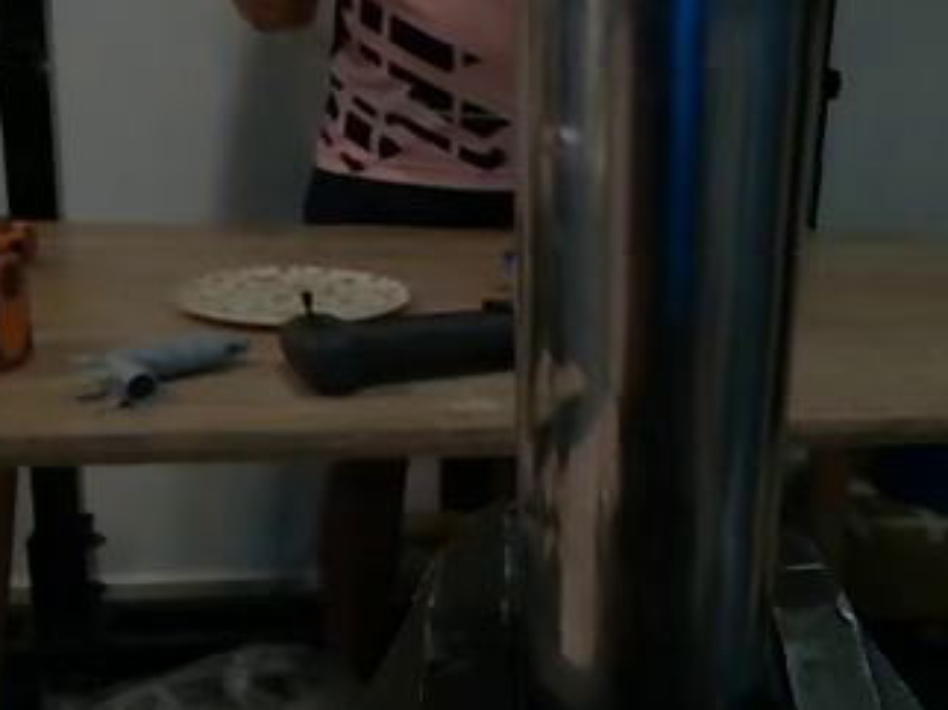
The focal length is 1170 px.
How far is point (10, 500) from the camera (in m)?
1.05
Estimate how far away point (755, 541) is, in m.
0.07
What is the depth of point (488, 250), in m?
1.03
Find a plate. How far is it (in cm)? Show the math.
Pixel: (265, 294)
Edges: (177, 297), (409, 297)
Size in the image = 409 - 177 = 232 px
Physical size ≈ 16.3 cm
Distance from the camera = focal length * physical size / size in the image = 1170 * 16.3 / 232 = 82.2 cm
